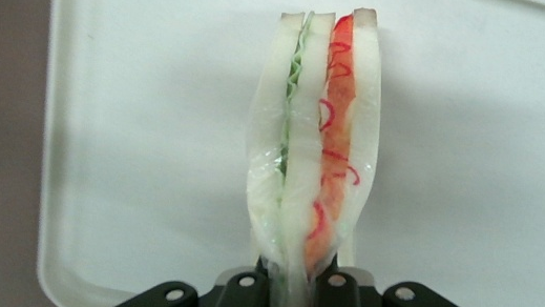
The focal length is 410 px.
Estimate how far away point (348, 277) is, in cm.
11.9
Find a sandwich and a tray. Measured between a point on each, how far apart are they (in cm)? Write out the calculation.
Sandwich: at (316, 146), depth ~ 15.1 cm
Tray: at (521, 124), depth ~ 25.1 cm
Difference in the image plane ~ 12.2 cm
Depth difference = 25.1 - 15.1 = 10.0 cm
Total distance = sqrt(difference in the image plane**2 + depth difference**2) = sqrt(12.2**2 + 10.0**2) = 15.8 cm
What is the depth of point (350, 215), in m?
0.140
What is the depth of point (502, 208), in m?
0.266
